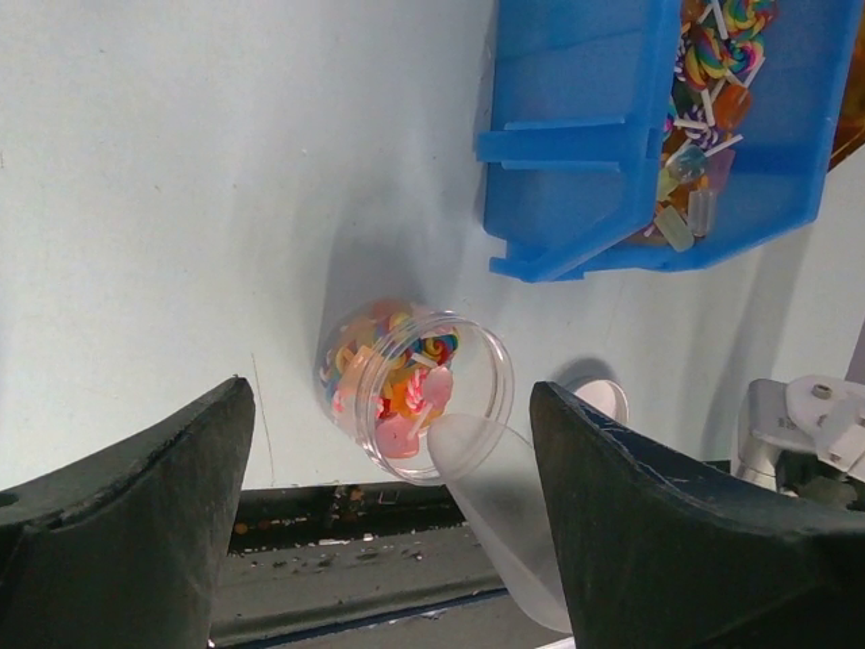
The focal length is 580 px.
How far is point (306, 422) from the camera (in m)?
0.308
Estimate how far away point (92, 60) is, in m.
0.222
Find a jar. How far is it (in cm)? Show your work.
Position in the image: (415, 365)
Opposite edges: (357, 443), (476, 324)
Span in pixels = √((476 - 357)² + (443 - 324)²) = 168 px
Physical span ≈ 8.1 cm
Distance = focal length × physical span / span in pixels = 580 × 8.1 / 168 = 28.0 cm
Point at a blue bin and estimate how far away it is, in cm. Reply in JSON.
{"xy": [571, 145], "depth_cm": 25.7}
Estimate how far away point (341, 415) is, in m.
0.288
